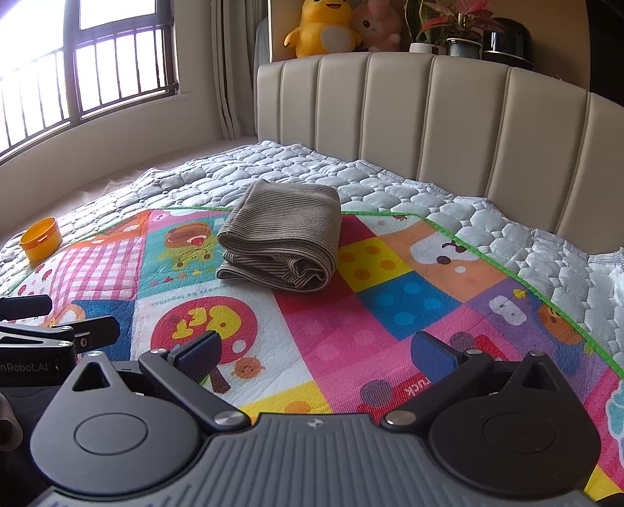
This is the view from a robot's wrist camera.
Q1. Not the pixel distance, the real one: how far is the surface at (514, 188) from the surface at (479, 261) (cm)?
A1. 26.8

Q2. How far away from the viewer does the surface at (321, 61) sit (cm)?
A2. 73.1

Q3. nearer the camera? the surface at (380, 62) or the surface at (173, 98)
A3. surface at (380, 62)

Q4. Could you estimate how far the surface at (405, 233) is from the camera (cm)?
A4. 46.0

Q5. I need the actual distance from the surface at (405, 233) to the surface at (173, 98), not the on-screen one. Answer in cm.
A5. 167.7

